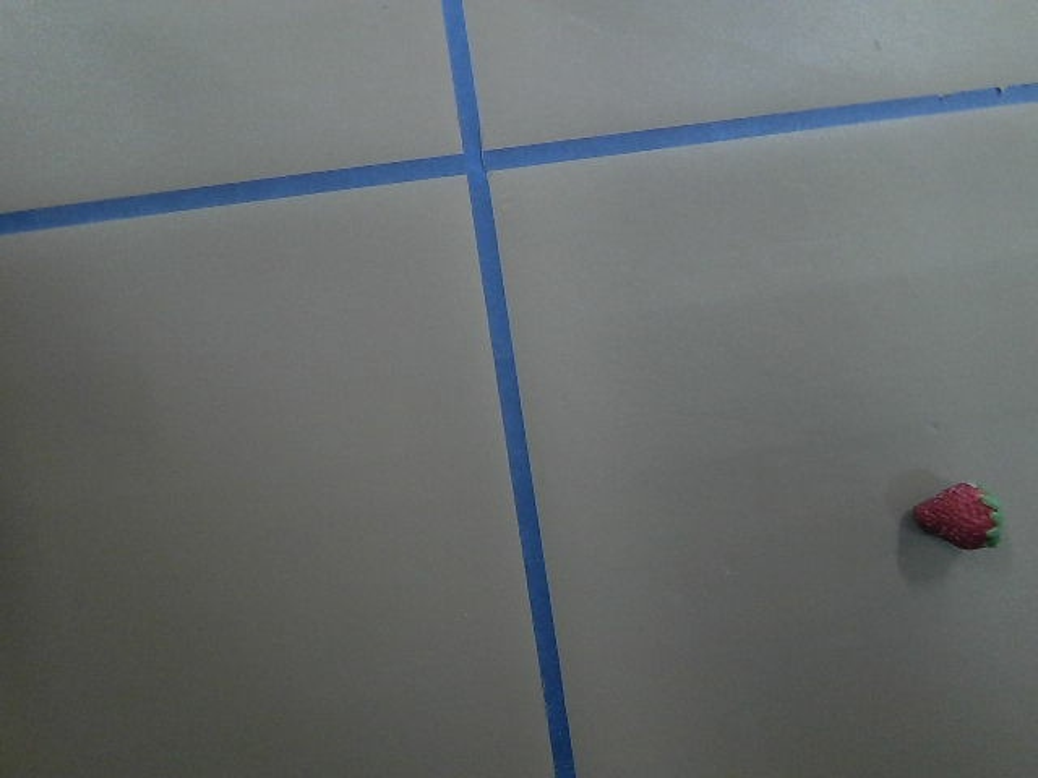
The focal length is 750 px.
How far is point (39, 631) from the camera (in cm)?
34.7
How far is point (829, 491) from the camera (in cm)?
37.0
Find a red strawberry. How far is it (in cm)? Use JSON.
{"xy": [964, 514], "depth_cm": 34.6}
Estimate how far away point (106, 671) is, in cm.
34.9
